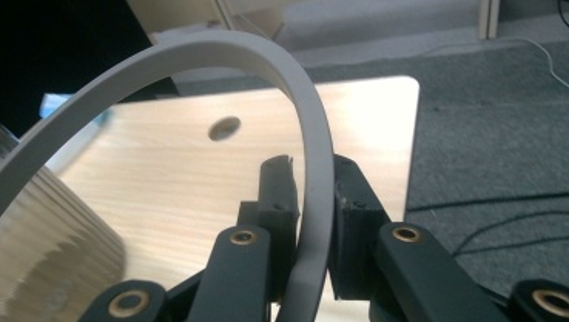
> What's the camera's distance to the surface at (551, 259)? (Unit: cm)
82.2
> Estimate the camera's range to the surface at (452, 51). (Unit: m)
1.464
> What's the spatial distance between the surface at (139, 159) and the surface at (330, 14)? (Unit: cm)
194.0
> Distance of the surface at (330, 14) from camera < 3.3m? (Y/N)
Y.
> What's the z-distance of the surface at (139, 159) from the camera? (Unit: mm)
494
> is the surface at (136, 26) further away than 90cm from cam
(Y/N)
Y.
